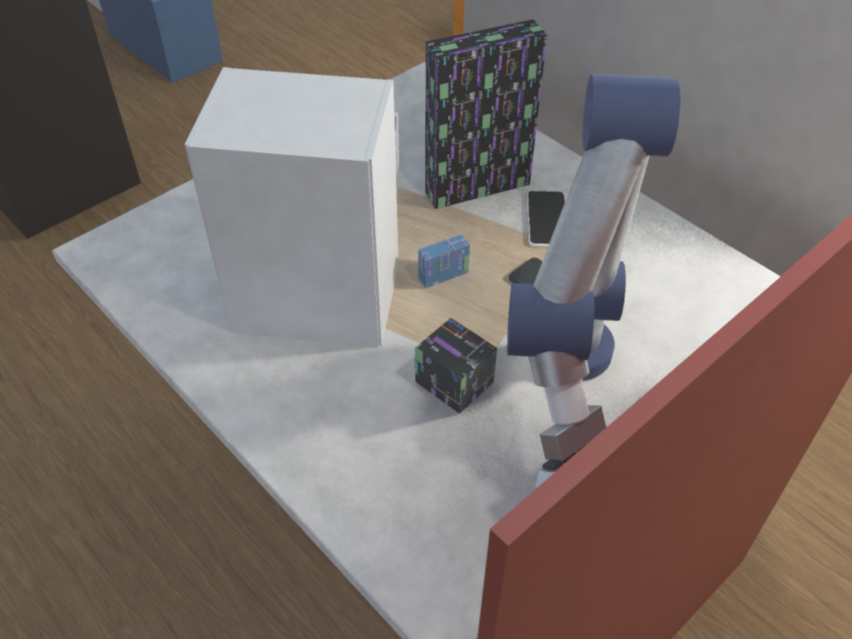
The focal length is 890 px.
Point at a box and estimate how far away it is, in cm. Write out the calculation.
Pixel: (482, 111)
Edges: (425, 114), (537, 114)
Size in pixels = 537 - 425 = 112 px
Physical size ≈ 20.0 cm
Depth = focal length × physical size / size in pixels = 890 × 20.0 / 112 = 158.9 cm
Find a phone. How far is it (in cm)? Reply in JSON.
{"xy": [543, 215], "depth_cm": 158.7}
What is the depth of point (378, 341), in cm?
138.8
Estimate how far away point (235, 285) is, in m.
1.328
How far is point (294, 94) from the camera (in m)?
1.218
